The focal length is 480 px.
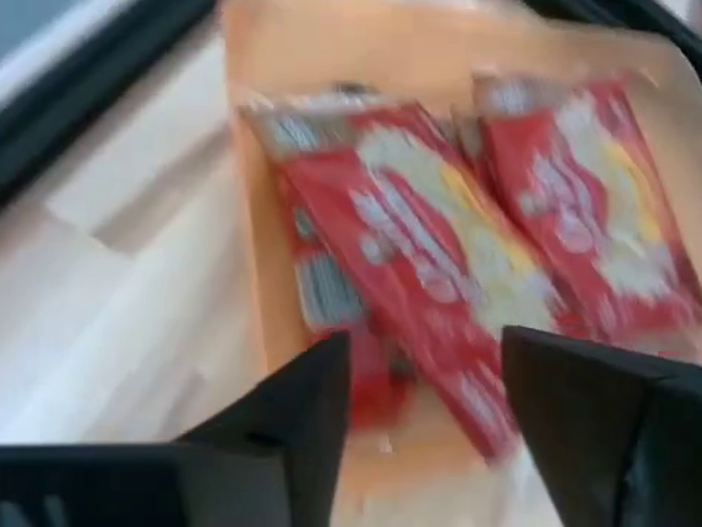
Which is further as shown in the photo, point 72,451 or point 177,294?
point 177,294

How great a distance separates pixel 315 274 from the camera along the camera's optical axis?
0.598ft

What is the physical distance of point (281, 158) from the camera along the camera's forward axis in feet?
0.578

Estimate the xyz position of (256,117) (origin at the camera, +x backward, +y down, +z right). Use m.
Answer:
(-0.184, -0.055, -0.036)

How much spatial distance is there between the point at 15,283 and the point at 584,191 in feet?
0.794

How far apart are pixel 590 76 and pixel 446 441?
0.677 ft

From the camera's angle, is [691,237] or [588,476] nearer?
[588,476]

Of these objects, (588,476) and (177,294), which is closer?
(588,476)

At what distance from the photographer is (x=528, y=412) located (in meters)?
0.086

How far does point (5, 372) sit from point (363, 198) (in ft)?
0.470

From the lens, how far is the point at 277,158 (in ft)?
0.577

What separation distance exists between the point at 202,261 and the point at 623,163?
0.688 ft

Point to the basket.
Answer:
(347, 43)

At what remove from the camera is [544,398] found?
78 mm

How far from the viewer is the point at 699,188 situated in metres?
0.240

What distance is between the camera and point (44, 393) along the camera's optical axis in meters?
0.178

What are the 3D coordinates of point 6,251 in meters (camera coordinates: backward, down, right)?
(-0.188, -0.005, -0.131)

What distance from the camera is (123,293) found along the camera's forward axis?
19.6 cm
